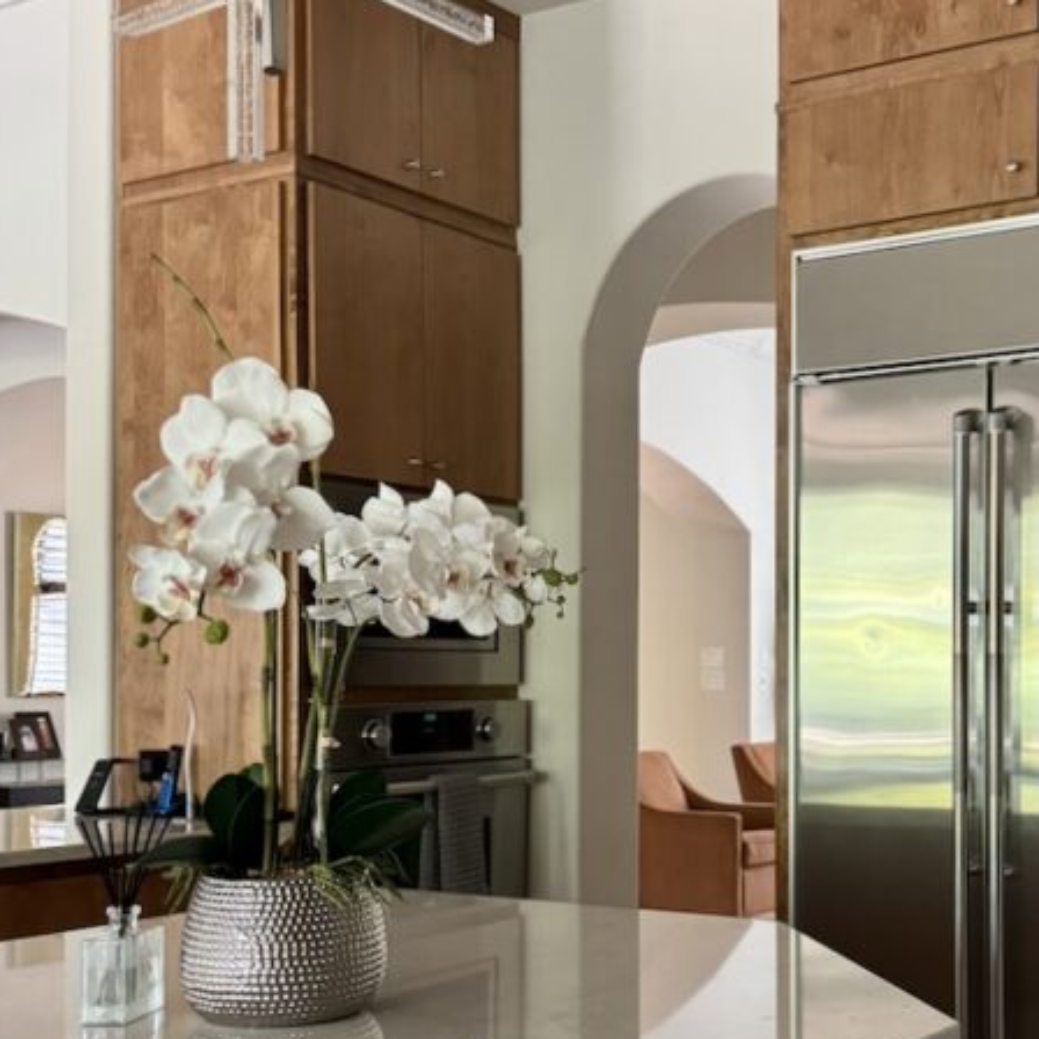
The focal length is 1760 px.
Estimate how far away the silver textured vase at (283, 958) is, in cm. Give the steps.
Endpoints: (179, 949), (388, 949)
Physical size: about 18.8 cm
Size in the image = 388 - 179 = 209 px
Distance from the camera = focal length * physical size / size in the image = 1760 * 18.8 / 209 = 158.3 cm
